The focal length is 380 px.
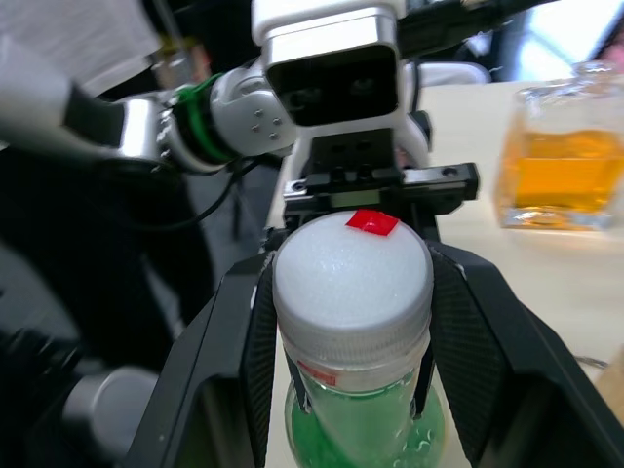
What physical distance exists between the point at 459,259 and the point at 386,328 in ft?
0.069

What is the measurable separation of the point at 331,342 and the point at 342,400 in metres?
0.024

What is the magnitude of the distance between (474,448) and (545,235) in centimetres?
33.5

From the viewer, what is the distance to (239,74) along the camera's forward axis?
9.58 inches

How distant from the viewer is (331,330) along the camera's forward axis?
0.252 ft

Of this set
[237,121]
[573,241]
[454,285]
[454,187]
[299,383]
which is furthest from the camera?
[573,241]

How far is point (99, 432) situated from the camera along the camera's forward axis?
31.3 cm

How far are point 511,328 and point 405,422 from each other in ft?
0.218

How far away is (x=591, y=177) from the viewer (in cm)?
31.6

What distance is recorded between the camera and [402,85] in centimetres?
12.1

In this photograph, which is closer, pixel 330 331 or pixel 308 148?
pixel 330 331

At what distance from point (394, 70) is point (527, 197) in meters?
0.283

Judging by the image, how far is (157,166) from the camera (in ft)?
0.933

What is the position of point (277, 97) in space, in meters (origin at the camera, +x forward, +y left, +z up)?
(0.124, 0.011, 0.043)

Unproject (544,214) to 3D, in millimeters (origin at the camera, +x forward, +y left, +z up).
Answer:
(345, -211, 15)

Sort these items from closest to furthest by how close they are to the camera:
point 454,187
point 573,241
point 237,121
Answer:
point 454,187 → point 237,121 → point 573,241

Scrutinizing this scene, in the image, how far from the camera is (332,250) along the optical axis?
0.091 m

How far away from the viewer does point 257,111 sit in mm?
245

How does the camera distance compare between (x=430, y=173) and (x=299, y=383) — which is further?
(x=430, y=173)

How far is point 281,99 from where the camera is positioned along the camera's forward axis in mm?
126

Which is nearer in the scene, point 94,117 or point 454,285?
point 454,285

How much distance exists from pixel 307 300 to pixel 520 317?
40 mm

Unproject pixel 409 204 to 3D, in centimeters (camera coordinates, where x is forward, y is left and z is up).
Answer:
(14.8, -3.7, 1.0)
